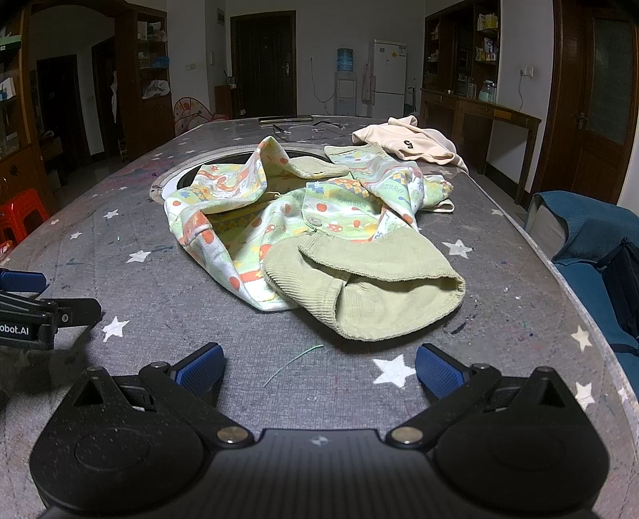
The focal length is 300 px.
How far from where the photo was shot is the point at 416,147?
0.469 metres

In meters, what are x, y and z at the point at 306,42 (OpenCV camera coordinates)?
(-0.184, -3.600, 3.523)

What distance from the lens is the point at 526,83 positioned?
1590mm

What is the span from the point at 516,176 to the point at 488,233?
2473 millimetres

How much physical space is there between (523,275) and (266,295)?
0.701 feet

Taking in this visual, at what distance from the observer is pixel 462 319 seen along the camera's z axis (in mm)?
177

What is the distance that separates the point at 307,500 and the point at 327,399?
0.334ft

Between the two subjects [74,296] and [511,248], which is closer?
[74,296]

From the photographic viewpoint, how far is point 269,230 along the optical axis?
211 mm

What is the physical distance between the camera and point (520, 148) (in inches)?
74.77

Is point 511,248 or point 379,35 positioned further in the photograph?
point 379,35

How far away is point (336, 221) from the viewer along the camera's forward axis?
0.829 ft

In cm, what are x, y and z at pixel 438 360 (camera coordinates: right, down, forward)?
(5.0, 3.5, 11.4)

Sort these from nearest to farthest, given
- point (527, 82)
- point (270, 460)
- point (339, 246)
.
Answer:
point (270, 460) → point (339, 246) → point (527, 82)

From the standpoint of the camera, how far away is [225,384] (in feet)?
0.463

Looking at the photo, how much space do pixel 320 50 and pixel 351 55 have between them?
19.00 inches

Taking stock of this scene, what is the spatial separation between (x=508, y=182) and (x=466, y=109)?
937 millimetres

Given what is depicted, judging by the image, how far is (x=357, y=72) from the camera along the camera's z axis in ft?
12.288

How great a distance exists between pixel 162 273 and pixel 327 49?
485.1cm

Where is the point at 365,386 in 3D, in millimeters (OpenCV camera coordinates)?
(23, 55, 141)

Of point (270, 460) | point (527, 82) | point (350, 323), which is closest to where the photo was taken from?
point (270, 460)

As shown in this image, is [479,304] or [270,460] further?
[479,304]

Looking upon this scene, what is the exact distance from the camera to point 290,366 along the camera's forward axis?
0.151 m
